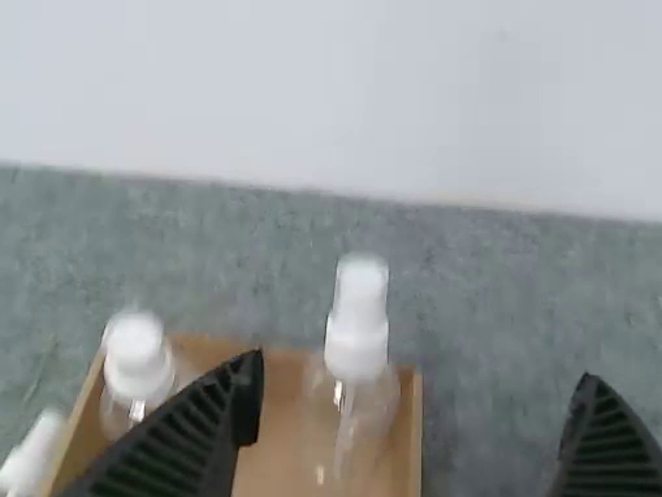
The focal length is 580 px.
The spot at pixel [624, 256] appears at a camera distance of 21 in.
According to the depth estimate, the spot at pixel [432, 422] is 17 in from the camera.
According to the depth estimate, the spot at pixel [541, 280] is 20 in from the camera.
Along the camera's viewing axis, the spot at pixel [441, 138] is 21 in out.
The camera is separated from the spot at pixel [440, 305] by 19 in.
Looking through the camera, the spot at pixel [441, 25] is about 18 in away.
